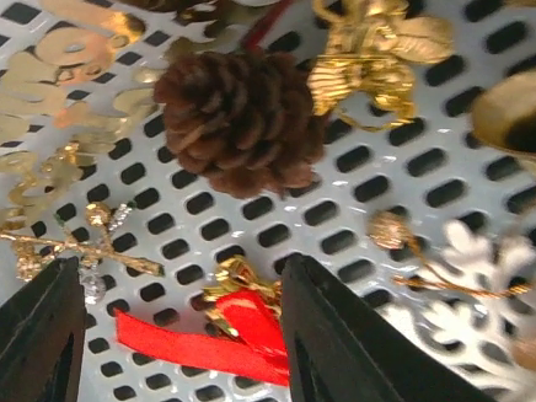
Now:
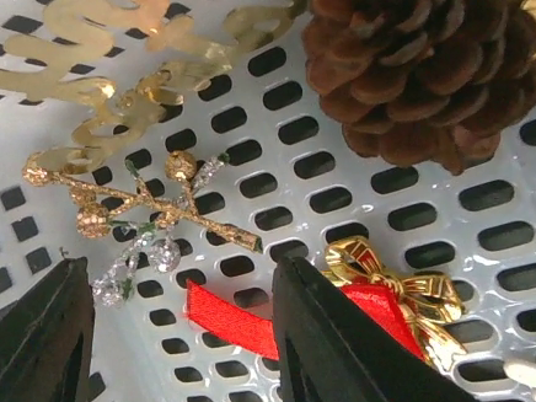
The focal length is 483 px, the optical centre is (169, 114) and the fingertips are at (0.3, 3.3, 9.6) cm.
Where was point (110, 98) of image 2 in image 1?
[33, 166]
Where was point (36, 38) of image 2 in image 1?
out of view
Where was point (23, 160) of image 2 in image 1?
out of view
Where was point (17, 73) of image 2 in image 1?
out of view
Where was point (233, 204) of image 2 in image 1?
[143, 241]
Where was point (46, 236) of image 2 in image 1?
out of view
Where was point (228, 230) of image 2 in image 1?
[141, 263]
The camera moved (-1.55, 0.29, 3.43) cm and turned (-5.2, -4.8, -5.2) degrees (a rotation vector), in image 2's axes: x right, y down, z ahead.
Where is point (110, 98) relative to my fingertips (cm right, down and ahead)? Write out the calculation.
Same point in image 1: (33, 166)
Lens distortion: small
With the camera's turn undone = (33, 166) rotated by (5.2, 4.8, 5.2) degrees = (74, 111)
Parallax in x = 74 − 110 = -36 px
Pixels from centre = 74 − 169 = -95 px
Depth = (focal length × move right − pixels from centre × move ahead) / parallax = (483 × (-1.55) − (-95) × 3.43) / (-36) = (-748.65 − (-325.85)) / (-36) = -422.8 / (-36) = 11.7 cm
Right of the camera = (x − centre x) × depth / focal length = (110 − 169) × 11.7 / 483 = -1.4 cm
Down from the camera = (y − centre y) × depth / focal length = (98 − 114) × 11.7 / 483 = -0.4 cm
From the fingertips = (right, down, depth) − fingertips = (-1.4, -0.4, 11.7) − (0.3, 3.3, 9.6) = (-1.7, -3.7, 2.1) cm
If I closed now, would that point be between the fingertips? no
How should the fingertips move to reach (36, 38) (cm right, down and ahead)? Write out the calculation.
Same point in image 1: out of view, so can't triangulate
Depth by eye ≈ 9.8 cm
Right of the camera = (x − centre x) × depth / focal length = (36 − 169) × 9.8 / 483 = -2.7 cm
Down from the camera = (y − centre y) × depth / focal length = (38 − 114) × 9.8 / 483 = -1.5 cm
From the fingertips = (right, down, depth) − fingertips = (-2.7, -1.5, 9.8) − (0.3, 3.3, 9.6) = (-3.0, -4.8, 0.2) cm
If I closed now, would that point be between the fingertips? no
